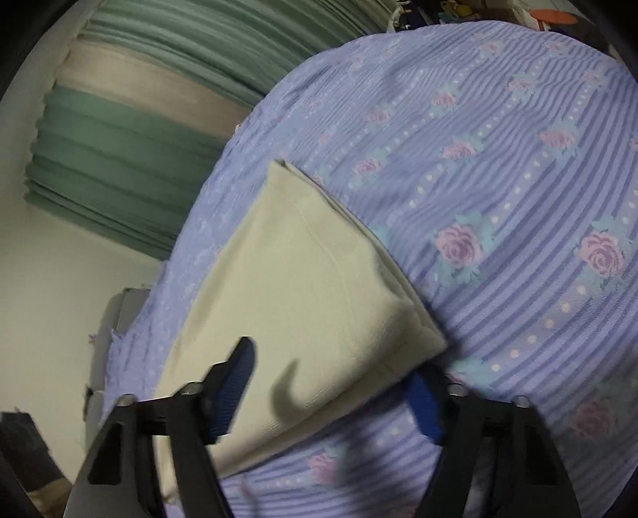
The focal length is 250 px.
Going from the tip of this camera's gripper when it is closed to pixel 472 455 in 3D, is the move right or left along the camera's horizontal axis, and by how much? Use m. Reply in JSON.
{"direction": "right", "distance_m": 0.037}

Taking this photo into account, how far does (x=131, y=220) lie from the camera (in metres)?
1.775

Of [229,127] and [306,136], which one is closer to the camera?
[306,136]

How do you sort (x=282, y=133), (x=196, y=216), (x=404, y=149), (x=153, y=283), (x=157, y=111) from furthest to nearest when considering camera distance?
(x=153, y=283) → (x=157, y=111) → (x=196, y=216) → (x=282, y=133) → (x=404, y=149)

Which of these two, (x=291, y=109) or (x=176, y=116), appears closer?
(x=291, y=109)

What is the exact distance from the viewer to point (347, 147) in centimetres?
16.3

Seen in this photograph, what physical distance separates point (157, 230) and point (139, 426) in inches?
97.76

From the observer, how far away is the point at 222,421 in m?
0.069

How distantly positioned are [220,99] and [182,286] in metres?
1.757

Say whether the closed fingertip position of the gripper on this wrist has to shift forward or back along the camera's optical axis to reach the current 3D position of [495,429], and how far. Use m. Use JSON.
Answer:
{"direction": "back", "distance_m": 0.078}

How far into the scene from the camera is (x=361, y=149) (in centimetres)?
15.0

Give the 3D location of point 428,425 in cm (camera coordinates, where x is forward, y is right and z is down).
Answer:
(6.4, 3.5, 5.1)

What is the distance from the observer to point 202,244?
392mm

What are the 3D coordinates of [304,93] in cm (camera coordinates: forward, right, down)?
(32.6, -2.9, -29.6)

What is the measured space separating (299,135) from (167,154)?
6.587ft

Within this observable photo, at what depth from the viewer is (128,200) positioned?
1.663 metres

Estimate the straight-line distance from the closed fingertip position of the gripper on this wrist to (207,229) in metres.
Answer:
0.360

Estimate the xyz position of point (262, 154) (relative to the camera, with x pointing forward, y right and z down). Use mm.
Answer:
(321, -87, -173)

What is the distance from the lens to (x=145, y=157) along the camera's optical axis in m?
1.498

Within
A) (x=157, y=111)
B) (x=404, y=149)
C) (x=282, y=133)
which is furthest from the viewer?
(x=157, y=111)

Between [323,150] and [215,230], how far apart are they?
226 millimetres

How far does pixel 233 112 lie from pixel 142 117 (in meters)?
0.775

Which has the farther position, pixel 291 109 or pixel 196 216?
pixel 196 216

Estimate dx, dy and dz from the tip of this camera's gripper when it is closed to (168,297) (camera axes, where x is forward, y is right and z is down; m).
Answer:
(0.425, -0.408, 0.026)

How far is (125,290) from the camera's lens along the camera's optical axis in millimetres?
1569

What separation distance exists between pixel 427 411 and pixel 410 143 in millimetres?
133

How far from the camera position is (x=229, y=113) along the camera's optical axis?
4.984 ft
